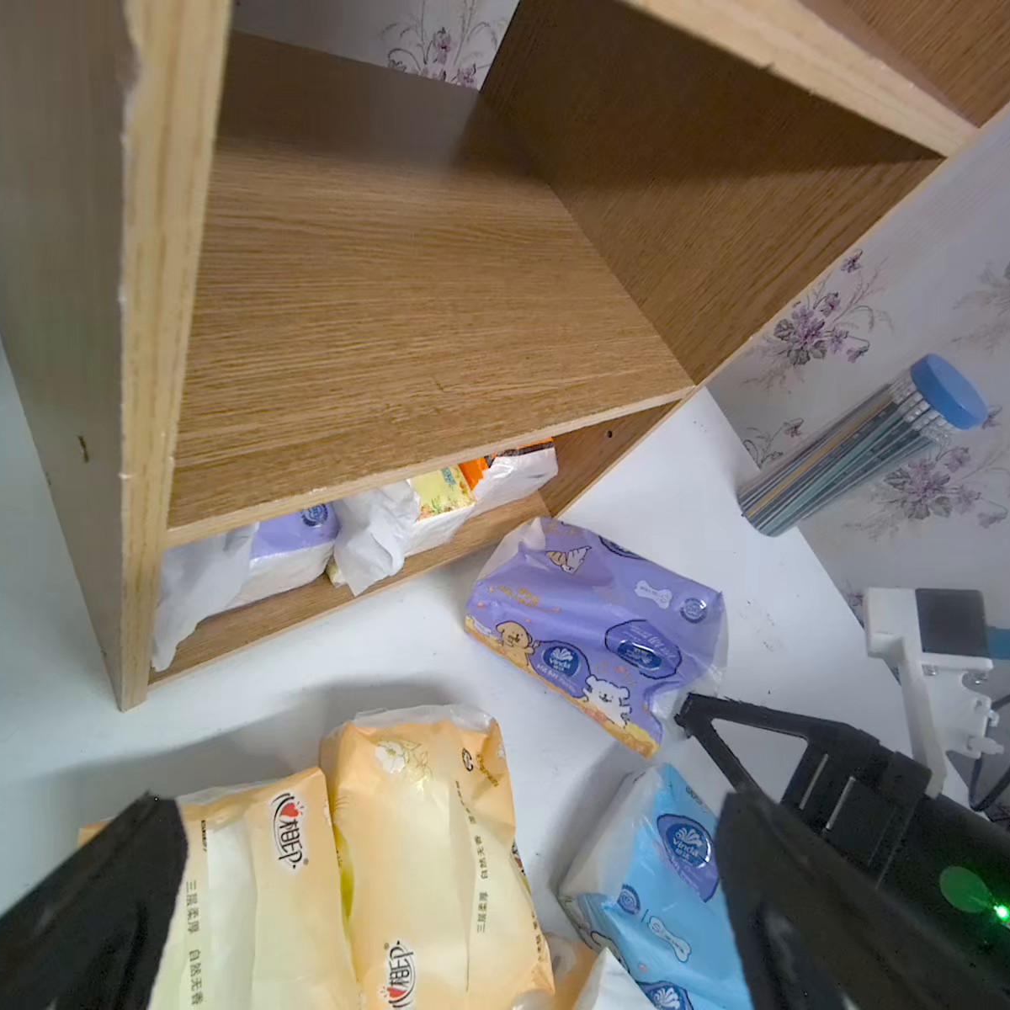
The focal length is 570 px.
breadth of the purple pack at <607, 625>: 3.6 inches
